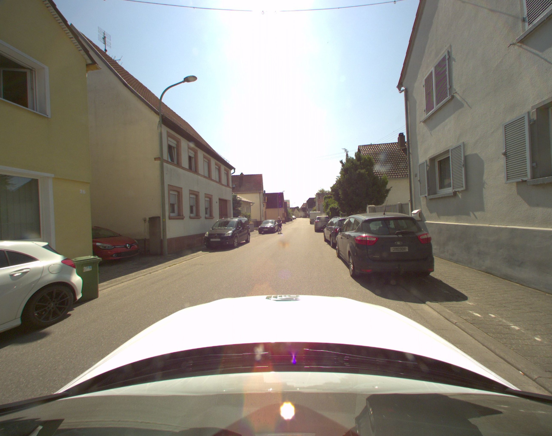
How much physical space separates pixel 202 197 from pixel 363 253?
1190 centimetres

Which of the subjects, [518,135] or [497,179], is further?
[497,179]

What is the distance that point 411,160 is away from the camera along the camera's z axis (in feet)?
26.4

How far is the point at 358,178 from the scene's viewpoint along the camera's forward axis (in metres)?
17.0

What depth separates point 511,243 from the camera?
4083 millimetres

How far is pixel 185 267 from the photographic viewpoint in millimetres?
7144

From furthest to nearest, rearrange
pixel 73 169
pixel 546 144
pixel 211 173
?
pixel 211 173 > pixel 73 169 > pixel 546 144

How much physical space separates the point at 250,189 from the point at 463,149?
36.4m

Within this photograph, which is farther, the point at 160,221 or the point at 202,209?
the point at 202,209

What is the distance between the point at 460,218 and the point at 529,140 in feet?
7.75

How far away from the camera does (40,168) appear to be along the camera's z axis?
5.23 meters

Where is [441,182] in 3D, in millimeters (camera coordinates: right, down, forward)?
(5339, -1122, 6815)

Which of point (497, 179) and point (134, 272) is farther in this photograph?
point (134, 272)

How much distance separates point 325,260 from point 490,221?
4307 millimetres

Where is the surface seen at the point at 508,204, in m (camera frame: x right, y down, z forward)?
(4.61, -0.25, 4.15)

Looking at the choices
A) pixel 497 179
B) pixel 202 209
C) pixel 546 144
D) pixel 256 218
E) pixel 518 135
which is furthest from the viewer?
pixel 256 218

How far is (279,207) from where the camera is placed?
5851 cm

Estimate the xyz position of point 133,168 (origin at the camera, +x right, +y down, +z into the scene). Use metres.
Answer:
(-7.21, -2.32, 10.14)

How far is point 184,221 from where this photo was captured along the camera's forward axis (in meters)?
11.8

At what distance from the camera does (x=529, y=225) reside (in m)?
3.79

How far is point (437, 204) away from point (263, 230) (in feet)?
57.9

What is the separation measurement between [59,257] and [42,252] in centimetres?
24

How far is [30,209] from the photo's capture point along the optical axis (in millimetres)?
5384
